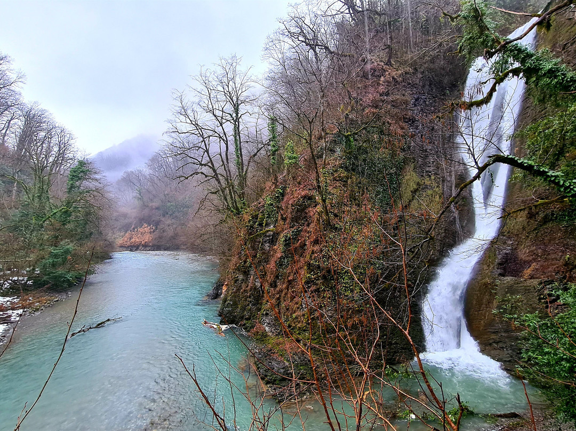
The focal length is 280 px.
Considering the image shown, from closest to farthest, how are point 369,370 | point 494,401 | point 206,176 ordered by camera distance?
point 369,370 → point 494,401 → point 206,176

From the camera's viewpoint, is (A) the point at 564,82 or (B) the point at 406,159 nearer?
(A) the point at 564,82

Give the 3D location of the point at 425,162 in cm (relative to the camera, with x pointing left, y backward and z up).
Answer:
(-516, -1041, 199)

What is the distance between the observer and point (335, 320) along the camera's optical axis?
792cm

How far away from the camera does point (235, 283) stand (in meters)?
11.0

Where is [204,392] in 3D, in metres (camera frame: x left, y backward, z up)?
(2.08, -6.94, -4.41)

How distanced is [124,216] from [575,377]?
177 feet

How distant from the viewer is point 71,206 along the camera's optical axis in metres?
16.8

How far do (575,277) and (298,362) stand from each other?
21.6 ft

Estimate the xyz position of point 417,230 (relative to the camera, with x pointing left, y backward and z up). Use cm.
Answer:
(-400, -859, -47)

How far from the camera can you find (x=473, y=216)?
31.6ft

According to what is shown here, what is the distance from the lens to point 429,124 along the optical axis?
10945mm

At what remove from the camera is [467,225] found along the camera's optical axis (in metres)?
9.59

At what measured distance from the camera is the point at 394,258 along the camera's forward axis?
282 inches

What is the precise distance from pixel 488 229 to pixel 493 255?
1223 mm

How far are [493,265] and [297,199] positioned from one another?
6.13 meters

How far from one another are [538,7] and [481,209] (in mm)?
10607

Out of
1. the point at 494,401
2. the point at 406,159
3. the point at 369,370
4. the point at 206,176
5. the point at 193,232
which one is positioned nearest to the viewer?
the point at 369,370

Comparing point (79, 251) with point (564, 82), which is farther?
point (79, 251)

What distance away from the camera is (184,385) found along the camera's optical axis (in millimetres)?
7168

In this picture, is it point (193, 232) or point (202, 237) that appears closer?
point (202, 237)

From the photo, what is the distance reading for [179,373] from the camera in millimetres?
7664

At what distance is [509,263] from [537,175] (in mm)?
3087
